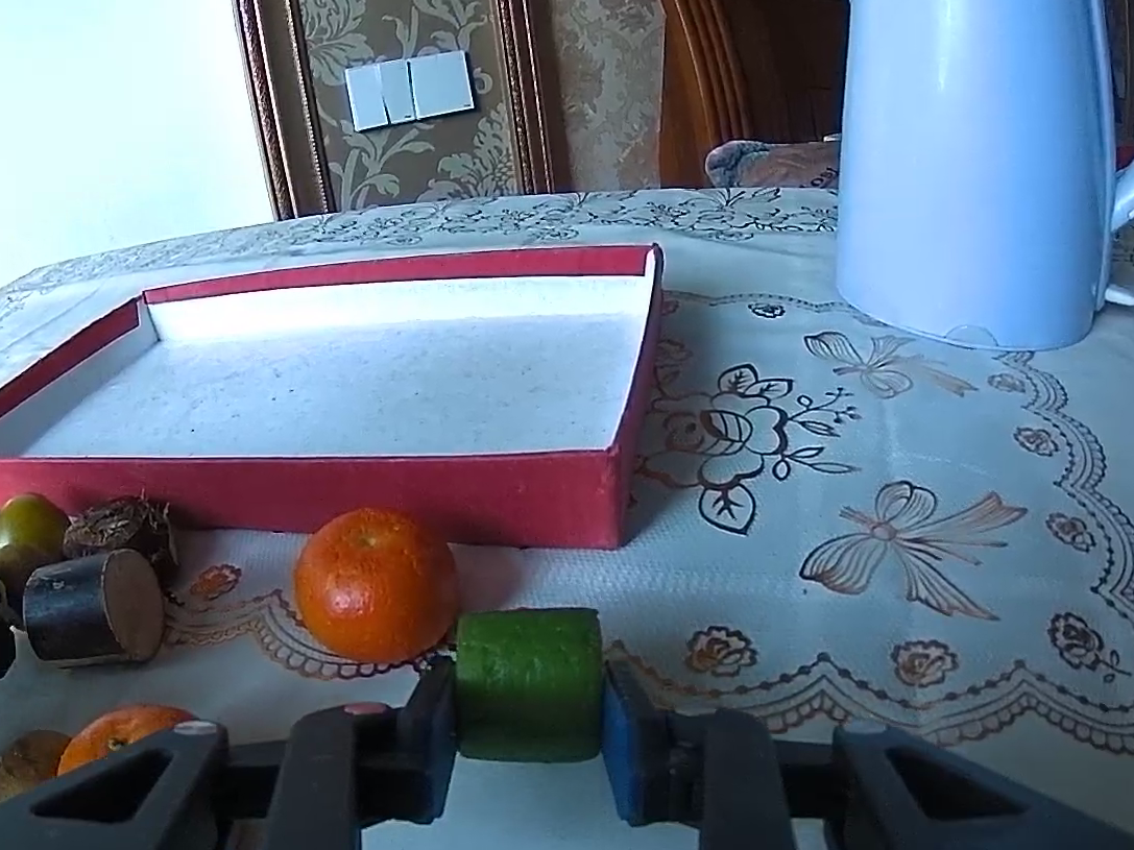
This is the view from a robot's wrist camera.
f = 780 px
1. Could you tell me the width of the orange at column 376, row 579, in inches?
~1.7 inches
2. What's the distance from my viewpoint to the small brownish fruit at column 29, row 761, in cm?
~15.6 centimetres
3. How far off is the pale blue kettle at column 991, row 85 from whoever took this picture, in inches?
~10.4 inches
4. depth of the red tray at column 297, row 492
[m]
~0.235 metres
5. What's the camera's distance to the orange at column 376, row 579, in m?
~0.186 metres
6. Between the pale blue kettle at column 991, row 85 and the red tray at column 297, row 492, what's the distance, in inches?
~13.0 inches
